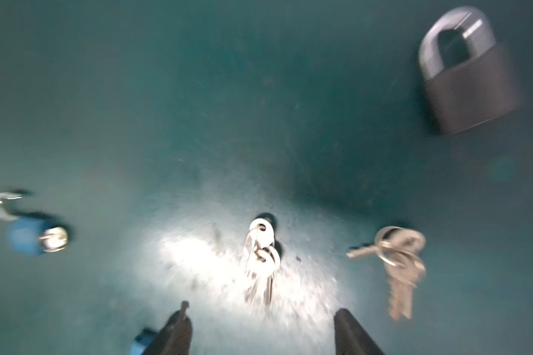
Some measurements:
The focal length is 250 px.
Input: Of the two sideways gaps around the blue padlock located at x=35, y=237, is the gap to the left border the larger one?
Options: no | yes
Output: no
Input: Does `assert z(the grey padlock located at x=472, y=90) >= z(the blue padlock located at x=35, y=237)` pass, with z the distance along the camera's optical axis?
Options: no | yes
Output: no
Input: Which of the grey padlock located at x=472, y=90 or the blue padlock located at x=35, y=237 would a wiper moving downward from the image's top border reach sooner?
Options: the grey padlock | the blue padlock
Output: the grey padlock
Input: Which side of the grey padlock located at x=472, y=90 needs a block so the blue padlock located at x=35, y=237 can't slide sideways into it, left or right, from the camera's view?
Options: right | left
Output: left
